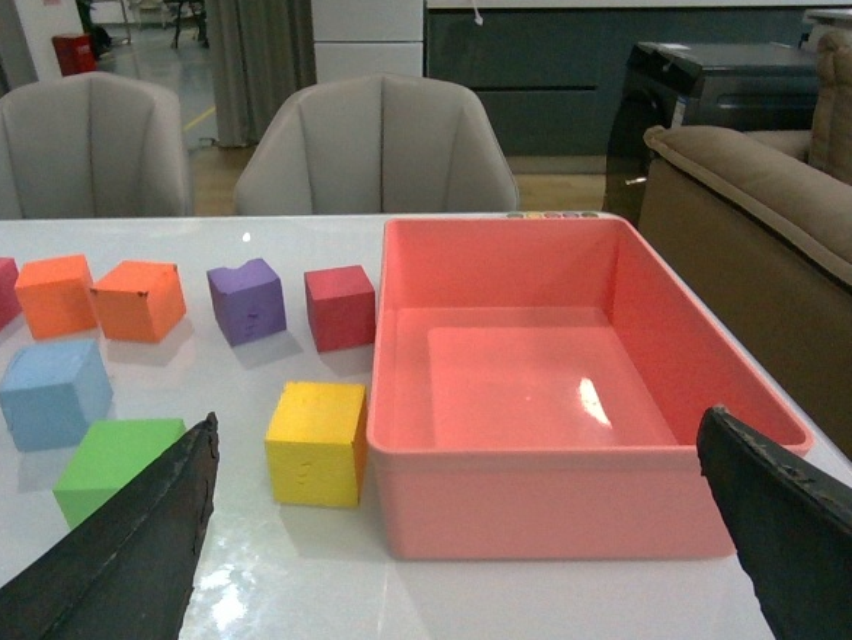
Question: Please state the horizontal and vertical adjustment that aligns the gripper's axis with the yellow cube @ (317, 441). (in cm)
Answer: 5.4 to the left, then 19.9 down

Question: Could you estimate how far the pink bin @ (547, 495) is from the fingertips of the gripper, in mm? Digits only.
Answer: 258

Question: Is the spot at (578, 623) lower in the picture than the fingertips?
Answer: yes

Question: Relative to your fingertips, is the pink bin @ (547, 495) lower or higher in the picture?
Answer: lower

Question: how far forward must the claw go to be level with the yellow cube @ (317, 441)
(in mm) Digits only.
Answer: 203

